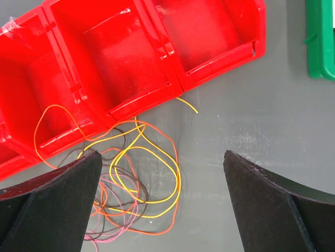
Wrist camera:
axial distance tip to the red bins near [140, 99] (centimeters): 13
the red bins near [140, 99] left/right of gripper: left
